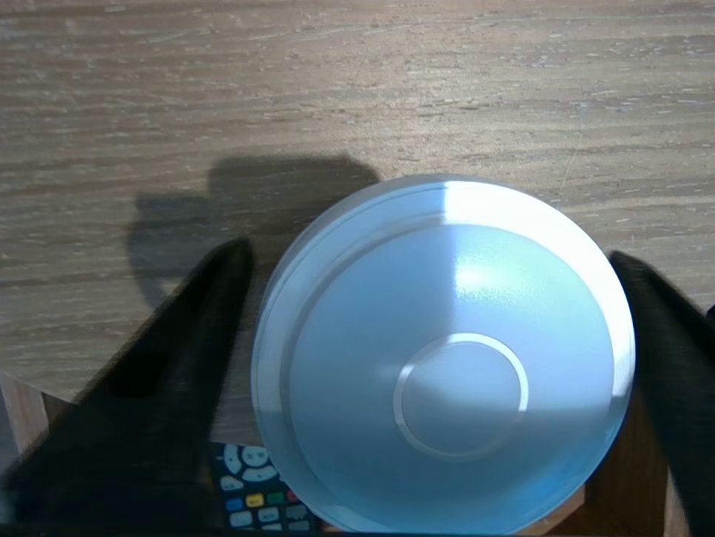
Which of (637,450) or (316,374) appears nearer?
(316,374)

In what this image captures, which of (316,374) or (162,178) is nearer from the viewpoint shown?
(316,374)

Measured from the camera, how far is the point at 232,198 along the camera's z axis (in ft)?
0.452

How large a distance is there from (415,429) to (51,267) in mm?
113

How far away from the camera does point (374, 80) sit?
0.133 metres

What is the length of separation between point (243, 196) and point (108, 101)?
4.2 centimetres

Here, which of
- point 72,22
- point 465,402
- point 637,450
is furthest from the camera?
point 637,450

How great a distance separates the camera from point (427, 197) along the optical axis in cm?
8.3

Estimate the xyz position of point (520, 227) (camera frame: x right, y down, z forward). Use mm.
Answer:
(29, -7, 84)

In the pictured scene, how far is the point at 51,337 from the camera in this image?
0.143m

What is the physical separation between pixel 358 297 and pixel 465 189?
0.026 metres

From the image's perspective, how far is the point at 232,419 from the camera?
0.151 m

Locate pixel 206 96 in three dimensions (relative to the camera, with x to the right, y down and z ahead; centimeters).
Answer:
(-4.0, -4.6, 13.3)

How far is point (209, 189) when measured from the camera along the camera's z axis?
0.137 m

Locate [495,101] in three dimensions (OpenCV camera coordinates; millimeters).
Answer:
(39, -48, 135)

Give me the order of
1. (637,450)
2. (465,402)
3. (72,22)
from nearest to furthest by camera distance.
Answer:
(465,402)
(72,22)
(637,450)

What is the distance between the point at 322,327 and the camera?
0.278 feet

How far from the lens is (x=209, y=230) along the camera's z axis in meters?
0.139

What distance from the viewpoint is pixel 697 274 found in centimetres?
14.5

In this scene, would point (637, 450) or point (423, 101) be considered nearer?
point (423, 101)

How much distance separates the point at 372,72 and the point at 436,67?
0.018 m

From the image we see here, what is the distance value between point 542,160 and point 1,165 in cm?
14.9

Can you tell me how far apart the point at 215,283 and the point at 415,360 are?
4.4 centimetres
